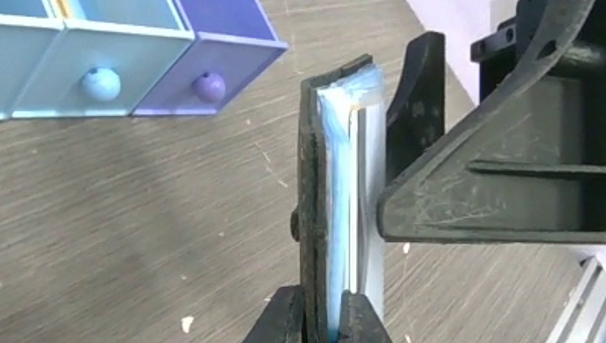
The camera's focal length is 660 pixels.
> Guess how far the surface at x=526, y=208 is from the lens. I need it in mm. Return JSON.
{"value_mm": 211}
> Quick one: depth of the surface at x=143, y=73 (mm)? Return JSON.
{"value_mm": 368}
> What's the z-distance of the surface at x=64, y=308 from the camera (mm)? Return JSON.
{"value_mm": 314}
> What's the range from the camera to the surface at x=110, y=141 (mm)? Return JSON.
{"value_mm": 385}
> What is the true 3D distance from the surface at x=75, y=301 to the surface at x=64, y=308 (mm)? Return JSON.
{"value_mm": 7}
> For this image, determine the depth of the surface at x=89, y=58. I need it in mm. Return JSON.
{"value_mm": 333}
